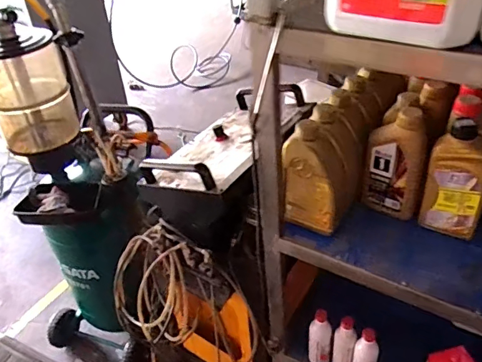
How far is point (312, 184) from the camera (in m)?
0.81
